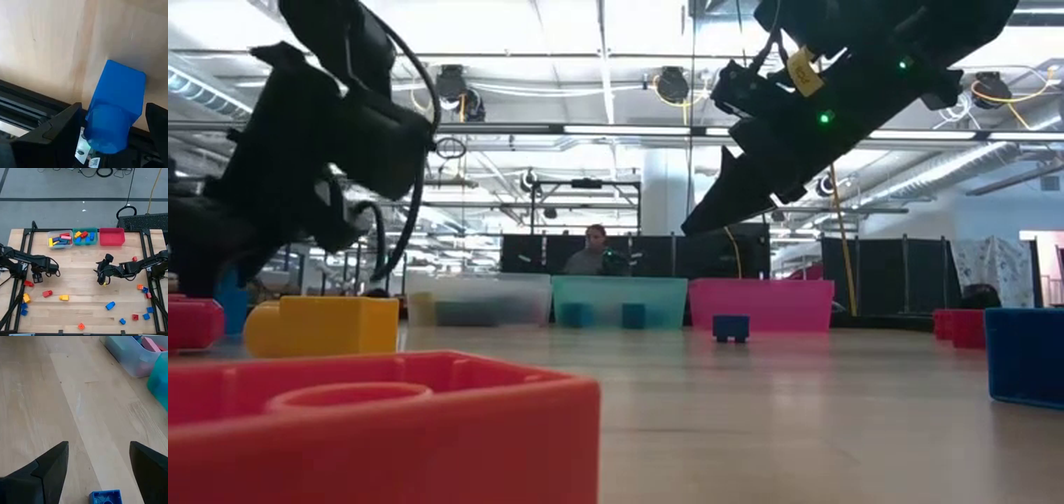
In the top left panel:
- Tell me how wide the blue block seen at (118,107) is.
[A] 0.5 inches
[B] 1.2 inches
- B
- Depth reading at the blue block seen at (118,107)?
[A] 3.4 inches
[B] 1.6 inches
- A
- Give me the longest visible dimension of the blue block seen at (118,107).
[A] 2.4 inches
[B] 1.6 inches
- A
